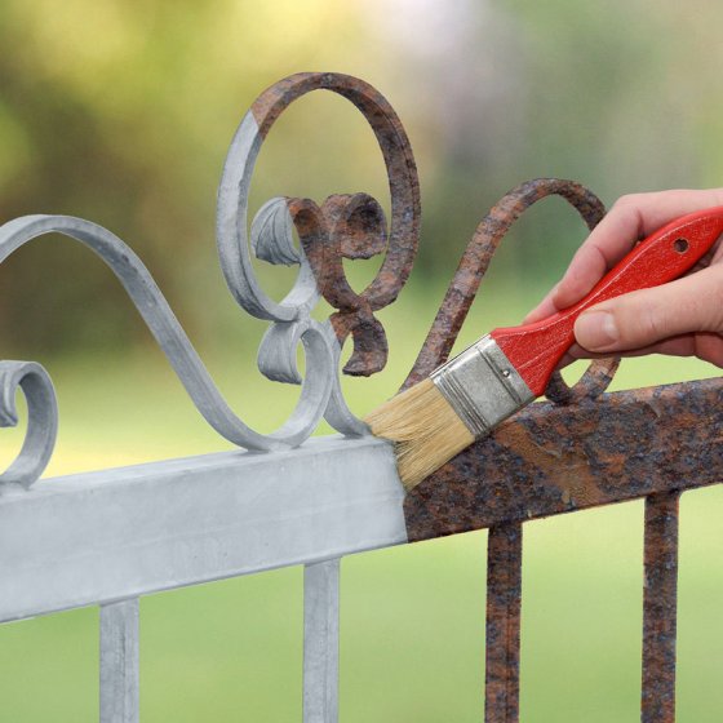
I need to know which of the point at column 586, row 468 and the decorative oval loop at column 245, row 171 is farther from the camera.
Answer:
The point at column 586, row 468
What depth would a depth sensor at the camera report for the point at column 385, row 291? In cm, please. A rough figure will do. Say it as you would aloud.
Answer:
Ninety-eight centimetres
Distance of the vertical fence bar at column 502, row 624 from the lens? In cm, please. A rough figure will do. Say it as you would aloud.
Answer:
One hundred four centimetres
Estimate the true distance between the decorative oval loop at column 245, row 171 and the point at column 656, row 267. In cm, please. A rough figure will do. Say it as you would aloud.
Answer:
Twenty-four centimetres
